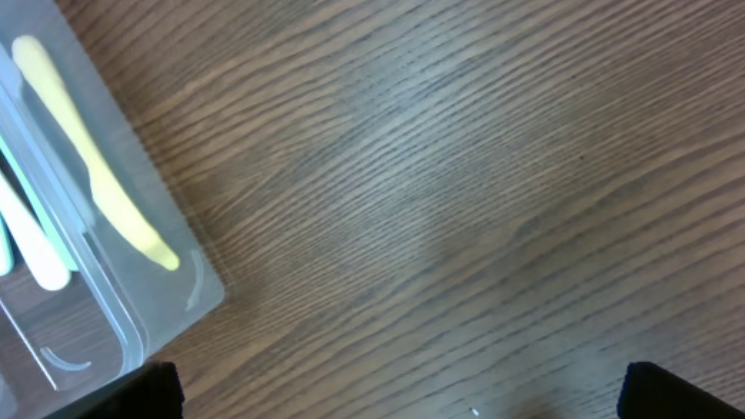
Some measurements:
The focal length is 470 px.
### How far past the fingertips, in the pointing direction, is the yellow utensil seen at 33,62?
0.233 metres

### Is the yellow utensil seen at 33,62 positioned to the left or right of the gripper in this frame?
left

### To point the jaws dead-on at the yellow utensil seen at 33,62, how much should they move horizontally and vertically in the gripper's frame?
left 0.230 metres, up 0.040 metres

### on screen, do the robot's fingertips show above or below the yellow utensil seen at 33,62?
below

